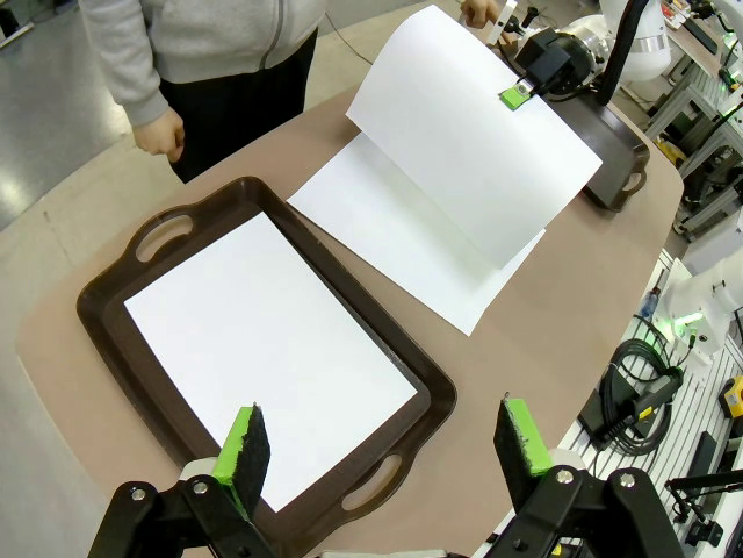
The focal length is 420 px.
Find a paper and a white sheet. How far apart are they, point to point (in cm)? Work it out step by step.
Paper: at (240, 324), depth: about 46.4 cm
White sheet: at (360, 198), depth: about 56.8 cm
Gap across the image: about 21.3 cm
Depth gap = 56.8 - 46.4 = 10.4 cm
Straight-line distance = sqrt(gap across the image^2 + depth gap^2) = sqrt(21.3^2 + 10.4^2) = 23.7 cm
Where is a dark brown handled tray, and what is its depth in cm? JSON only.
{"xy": [293, 529], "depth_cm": 39.1}
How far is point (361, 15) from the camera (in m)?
2.12
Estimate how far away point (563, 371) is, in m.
0.53
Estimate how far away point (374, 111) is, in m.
0.52
